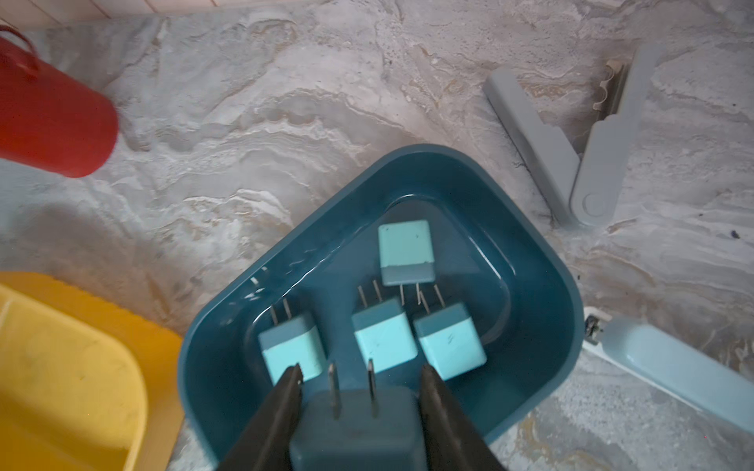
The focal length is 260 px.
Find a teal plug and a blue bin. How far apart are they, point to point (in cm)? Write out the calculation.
Teal plug: pixel (291, 344), depth ≈ 20.7 cm
Blue bin: pixel (498, 267), depth ≈ 21.9 cm
Offset in the image plane ≈ 17.7 cm
Depth offset = 21.9 − 20.7 = 1.2 cm
Straight-line distance = √(offset in the image plane² + depth offset²) = √(17.7² + 1.2²) = 17.7 cm
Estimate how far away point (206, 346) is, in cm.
19.7
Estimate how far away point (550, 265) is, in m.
0.161
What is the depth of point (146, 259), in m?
0.263
